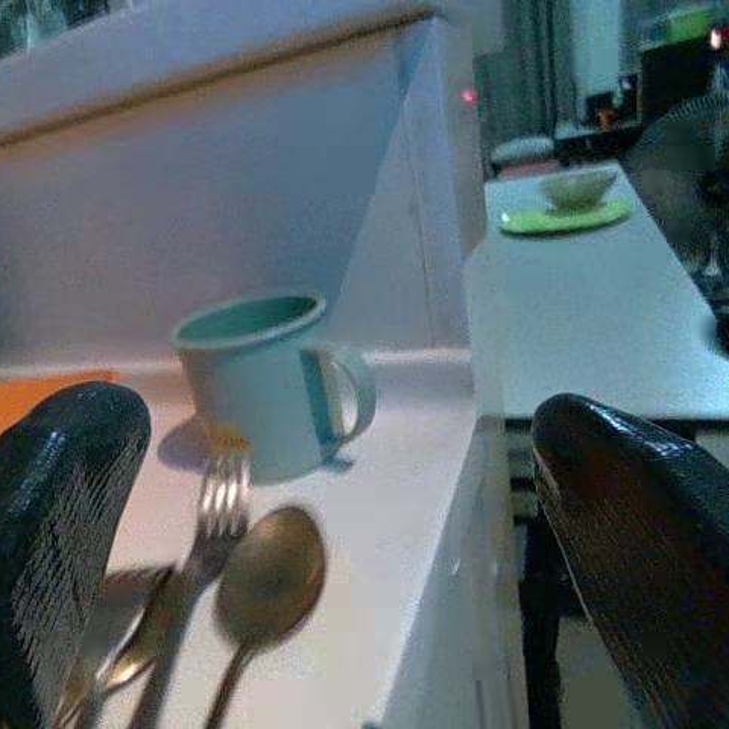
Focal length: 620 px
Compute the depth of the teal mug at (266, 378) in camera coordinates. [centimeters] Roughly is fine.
29 centimeters
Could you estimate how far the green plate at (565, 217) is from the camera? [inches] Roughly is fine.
40 inches
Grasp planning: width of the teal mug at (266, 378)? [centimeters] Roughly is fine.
7 centimeters
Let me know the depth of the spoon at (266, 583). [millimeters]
241 millimeters
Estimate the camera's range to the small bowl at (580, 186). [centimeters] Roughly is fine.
108 centimeters
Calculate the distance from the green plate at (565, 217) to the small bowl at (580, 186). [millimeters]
115 millimeters
